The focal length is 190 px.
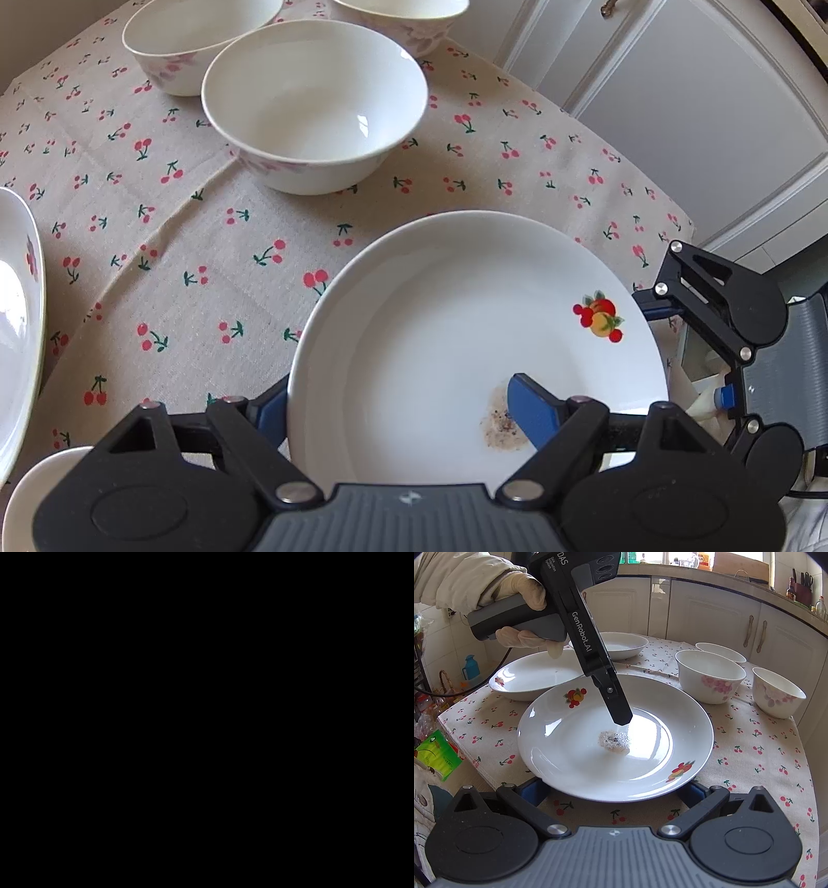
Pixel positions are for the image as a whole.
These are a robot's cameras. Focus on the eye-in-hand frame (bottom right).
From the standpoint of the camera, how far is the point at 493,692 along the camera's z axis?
0.954 feet

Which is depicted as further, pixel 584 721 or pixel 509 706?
pixel 509 706

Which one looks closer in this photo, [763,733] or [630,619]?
[763,733]

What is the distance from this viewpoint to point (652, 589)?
2.120 feet

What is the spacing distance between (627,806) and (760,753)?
16.8 centimetres

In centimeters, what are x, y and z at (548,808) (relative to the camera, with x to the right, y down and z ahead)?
(-5.2, 6.1, 13.4)

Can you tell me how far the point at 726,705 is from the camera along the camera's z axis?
0.842 ft

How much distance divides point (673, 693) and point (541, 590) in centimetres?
17.1

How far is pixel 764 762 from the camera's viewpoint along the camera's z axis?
6.55 inches

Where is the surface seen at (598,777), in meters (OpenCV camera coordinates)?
(-0.013, 0.036, 0.142)

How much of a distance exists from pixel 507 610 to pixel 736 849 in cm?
24.8

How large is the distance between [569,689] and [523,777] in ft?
0.338

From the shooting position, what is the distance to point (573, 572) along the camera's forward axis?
125mm

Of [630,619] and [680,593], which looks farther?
[630,619]

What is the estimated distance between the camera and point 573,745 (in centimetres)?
16.6

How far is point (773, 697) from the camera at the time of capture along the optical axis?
0.682 ft

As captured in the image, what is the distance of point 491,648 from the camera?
1398 mm
